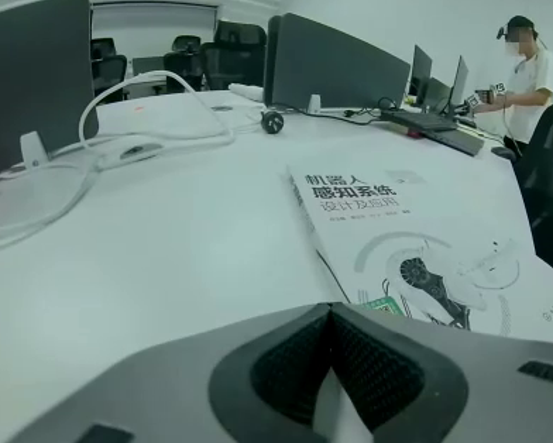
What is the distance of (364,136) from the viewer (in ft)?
1.424

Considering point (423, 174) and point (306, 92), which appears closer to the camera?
point (423, 174)

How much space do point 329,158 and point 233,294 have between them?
0.247m

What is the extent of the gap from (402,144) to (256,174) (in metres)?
0.368

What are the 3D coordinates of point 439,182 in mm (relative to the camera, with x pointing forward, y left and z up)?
(264, -251, 57)

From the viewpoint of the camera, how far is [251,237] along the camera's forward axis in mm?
173

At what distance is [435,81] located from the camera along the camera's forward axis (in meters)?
0.979

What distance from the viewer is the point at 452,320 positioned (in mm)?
103

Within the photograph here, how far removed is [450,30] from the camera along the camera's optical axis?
1.143 m

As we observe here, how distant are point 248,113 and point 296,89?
145 millimetres

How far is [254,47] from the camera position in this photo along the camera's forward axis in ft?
3.633

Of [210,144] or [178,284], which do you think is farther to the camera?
[210,144]

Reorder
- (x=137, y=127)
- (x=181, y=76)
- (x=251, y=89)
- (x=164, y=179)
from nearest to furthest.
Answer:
(x=164, y=179) → (x=137, y=127) → (x=251, y=89) → (x=181, y=76)

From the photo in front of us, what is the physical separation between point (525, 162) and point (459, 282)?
670mm

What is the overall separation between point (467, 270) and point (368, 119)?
61.6 cm

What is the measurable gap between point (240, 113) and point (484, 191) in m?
0.583

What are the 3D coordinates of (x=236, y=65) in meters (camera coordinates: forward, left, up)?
(1.109, 0.284, 0.922)

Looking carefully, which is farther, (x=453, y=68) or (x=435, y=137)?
(x=453, y=68)

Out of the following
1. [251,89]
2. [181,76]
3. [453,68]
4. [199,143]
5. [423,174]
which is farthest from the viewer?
[181,76]

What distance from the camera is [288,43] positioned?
1.351 ft

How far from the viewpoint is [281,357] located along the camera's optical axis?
70 mm

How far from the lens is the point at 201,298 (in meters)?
0.130

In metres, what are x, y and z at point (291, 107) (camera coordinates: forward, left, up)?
(0.534, -0.031, 0.309)
